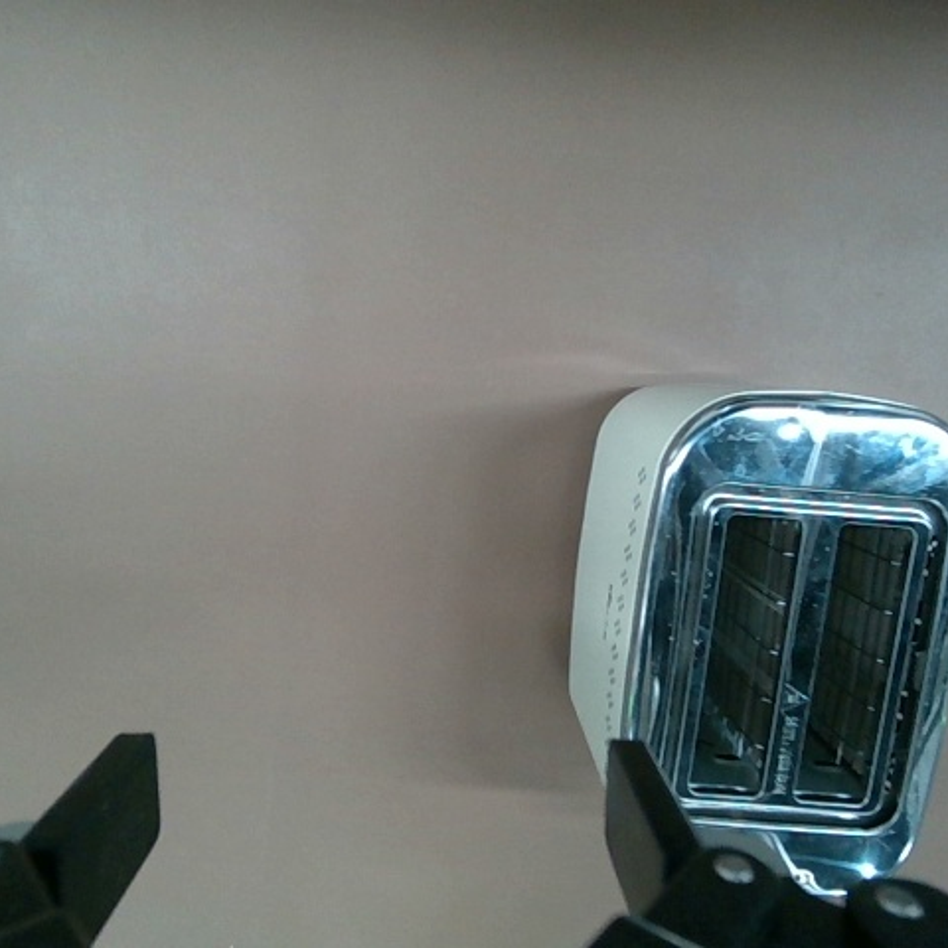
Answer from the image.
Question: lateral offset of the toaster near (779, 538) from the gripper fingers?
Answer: 17.1cm to the right, more or less.

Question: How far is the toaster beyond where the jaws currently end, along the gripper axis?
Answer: Something like 19.3cm.

